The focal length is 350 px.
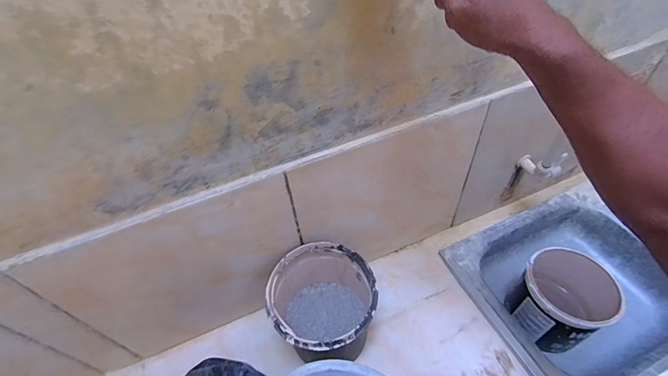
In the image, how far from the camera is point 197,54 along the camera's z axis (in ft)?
1.282

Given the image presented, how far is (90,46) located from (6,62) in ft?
0.233

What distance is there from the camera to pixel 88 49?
344mm

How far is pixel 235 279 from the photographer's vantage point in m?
0.698

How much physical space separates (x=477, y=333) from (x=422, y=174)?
1.181 ft

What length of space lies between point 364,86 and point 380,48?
55 mm

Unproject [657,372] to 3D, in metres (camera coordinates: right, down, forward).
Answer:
(0.611, 0.349, 0.658)

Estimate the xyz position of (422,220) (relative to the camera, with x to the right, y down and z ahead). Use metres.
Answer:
(0.210, 0.077, 0.827)

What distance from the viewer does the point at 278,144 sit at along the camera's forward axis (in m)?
0.521

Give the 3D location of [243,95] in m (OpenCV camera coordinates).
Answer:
(-0.115, -0.118, 0.445)

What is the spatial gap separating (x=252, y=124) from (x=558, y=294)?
0.844 meters

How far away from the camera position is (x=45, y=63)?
336 mm

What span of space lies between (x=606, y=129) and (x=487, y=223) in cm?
64.2

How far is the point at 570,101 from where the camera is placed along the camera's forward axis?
32.6 cm

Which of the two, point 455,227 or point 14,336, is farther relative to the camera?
point 455,227

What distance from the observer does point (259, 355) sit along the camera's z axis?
2.395 ft

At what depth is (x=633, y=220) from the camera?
0.343 meters

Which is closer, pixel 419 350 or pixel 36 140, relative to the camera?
pixel 36 140

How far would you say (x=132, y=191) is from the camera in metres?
0.476

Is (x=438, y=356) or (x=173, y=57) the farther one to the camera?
(x=438, y=356)

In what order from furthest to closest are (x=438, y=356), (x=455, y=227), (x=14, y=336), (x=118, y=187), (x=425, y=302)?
(x=455, y=227), (x=425, y=302), (x=438, y=356), (x=14, y=336), (x=118, y=187)

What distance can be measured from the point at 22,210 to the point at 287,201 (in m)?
0.344

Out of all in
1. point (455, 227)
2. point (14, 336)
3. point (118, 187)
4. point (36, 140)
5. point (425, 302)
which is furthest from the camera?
point (455, 227)
